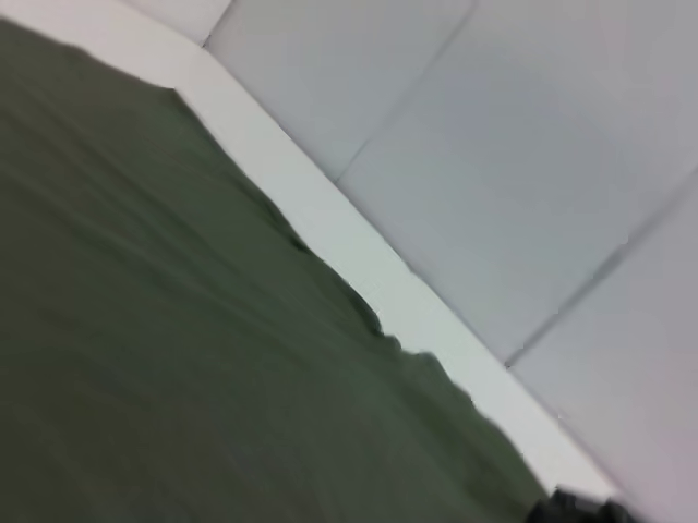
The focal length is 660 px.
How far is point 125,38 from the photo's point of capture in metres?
0.848

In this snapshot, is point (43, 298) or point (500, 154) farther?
point (500, 154)

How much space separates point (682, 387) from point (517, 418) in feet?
0.682

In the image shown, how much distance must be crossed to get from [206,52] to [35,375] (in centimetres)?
95.3

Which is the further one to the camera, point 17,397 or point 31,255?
point 31,255

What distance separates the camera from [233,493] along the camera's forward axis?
12.04 inches

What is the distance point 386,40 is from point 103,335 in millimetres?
778

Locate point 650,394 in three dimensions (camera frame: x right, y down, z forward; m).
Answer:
(0.360, 0.151, 0.783)

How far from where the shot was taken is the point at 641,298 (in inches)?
31.35

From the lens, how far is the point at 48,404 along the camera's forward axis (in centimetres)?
27.2

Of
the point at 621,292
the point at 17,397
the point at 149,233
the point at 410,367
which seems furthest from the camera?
the point at 621,292

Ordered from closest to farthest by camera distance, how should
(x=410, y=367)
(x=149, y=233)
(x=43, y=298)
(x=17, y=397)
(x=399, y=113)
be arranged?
1. (x=17, y=397)
2. (x=43, y=298)
3. (x=149, y=233)
4. (x=410, y=367)
5. (x=399, y=113)

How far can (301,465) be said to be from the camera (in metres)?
0.364

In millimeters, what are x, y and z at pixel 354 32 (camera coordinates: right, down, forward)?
(20, -357, 1020)

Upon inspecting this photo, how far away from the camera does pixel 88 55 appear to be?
0.674 m

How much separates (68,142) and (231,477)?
0.293 meters

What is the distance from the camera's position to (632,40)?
0.829 metres

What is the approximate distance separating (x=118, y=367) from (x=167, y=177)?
275 mm

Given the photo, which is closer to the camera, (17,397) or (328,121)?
(17,397)

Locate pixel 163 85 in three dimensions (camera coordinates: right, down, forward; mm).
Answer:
(-210, -213, 788)

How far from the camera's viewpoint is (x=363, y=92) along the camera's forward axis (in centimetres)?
100.8

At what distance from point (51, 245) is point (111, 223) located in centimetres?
7.0

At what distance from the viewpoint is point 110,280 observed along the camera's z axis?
0.378m
